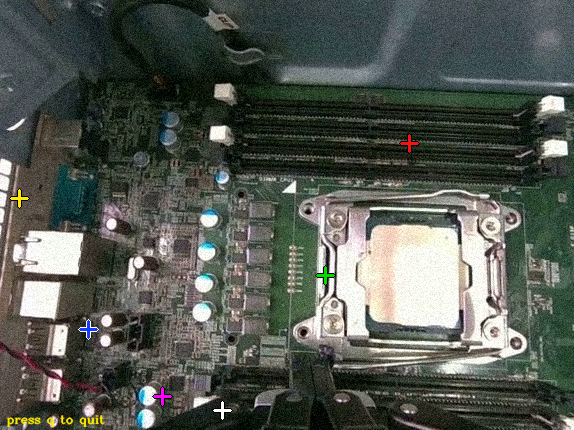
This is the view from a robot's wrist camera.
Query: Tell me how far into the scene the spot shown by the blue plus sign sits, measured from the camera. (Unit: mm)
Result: 175mm
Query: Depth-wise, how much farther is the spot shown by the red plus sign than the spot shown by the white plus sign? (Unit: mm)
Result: 84mm
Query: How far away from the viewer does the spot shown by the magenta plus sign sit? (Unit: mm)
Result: 169mm
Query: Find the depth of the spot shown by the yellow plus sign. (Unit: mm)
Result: 152mm
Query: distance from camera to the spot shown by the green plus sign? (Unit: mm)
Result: 175mm
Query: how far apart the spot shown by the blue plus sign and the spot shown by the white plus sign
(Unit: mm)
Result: 102mm
